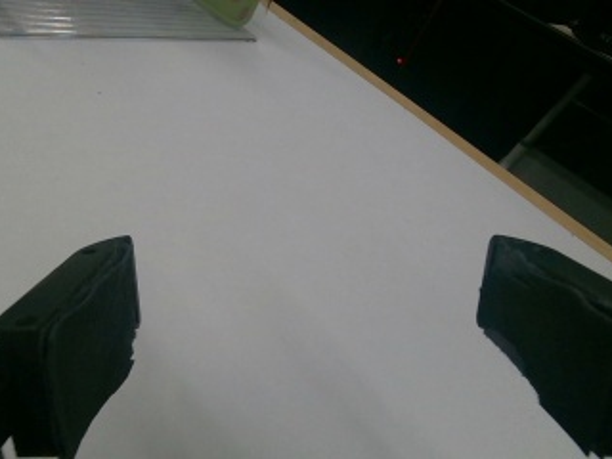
For the spot at <352, 305> versus the spot at <129, 39>, the deeper object is the spot at <129, 39>.
The spot at <171, 75> and the spot at <146, 360> differ in depth, and the closer of them is the spot at <146, 360>.
The z-distance from the camera to the spot at <100, 308> is 72 mm.
From the viewpoint of this photo, the spot at <368, 377> is 189 mm away.
The range from the camera to the spot at <593, 412> is 69 mm.
Measured in 3D, the distance from the spot at <129, 39> to the spot at <100, 308> is 316 mm.
